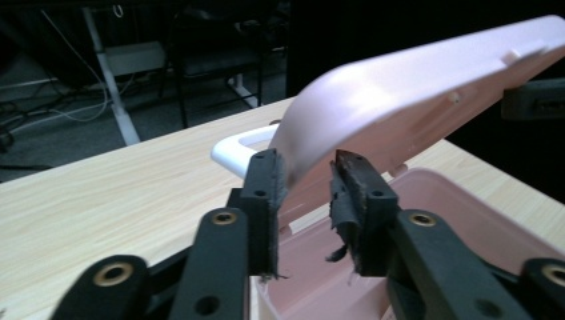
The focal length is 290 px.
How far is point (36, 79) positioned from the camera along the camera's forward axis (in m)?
1.70

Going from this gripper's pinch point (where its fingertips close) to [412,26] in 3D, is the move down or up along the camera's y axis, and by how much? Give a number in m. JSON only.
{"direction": "up", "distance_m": 0.405}

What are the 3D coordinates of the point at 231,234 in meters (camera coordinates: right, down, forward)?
(-0.011, 0.016, 0.064)

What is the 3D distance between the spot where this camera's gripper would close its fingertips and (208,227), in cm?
5.5

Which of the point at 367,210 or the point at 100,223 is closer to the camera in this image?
the point at 367,210

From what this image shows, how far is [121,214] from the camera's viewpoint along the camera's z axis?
38.6 centimetres

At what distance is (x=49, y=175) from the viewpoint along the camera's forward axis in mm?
432

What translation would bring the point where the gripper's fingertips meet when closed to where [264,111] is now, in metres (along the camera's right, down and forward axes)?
(-0.048, -0.110, 0.496)

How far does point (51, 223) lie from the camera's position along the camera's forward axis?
1.210 feet

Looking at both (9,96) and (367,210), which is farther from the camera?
(9,96)

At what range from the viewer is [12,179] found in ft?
4.01

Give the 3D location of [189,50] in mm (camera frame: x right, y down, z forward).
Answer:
(-419, -498, 1302)

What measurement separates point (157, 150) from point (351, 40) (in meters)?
0.83

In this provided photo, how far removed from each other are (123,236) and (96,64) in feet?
5.64

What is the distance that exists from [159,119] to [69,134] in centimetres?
44.5

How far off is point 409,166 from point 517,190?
170mm

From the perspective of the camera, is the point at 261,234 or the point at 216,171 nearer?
the point at 261,234

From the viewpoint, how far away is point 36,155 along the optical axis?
1360 mm

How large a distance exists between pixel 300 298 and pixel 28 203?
1.262 ft

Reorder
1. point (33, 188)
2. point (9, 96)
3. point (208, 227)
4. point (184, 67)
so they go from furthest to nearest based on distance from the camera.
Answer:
point (9, 96), point (184, 67), point (33, 188), point (208, 227)

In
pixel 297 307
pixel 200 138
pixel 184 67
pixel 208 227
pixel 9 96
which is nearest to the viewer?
pixel 208 227

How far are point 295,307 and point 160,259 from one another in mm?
166

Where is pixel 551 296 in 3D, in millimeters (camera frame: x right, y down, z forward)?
(49, 25, 52)

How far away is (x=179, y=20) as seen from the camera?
3.550ft

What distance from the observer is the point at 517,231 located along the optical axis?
246 millimetres

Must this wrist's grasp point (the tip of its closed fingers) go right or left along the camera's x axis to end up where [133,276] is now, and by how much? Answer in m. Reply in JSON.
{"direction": "left", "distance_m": 0.038}

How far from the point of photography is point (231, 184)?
43.9 centimetres
